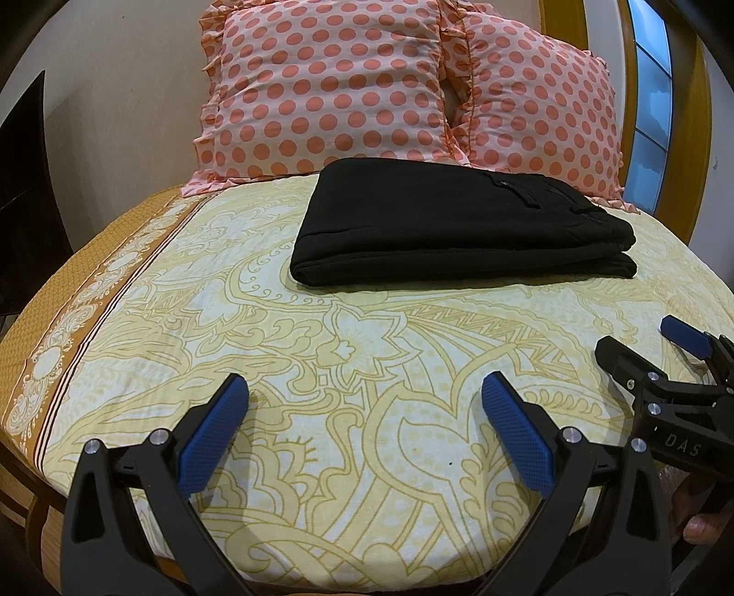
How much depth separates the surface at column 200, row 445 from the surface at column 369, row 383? 0.054 m.
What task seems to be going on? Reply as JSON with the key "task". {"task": "folding a dark garment on a bed"}
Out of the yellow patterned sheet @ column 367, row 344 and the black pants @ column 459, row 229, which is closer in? Pretty sure it's the yellow patterned sheet.
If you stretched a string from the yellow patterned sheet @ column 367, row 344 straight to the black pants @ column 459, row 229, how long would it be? That's roughly 0.096 m.
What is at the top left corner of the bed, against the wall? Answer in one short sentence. It is a pillow with a ruffled edge.
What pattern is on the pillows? Orange-pink polka dots
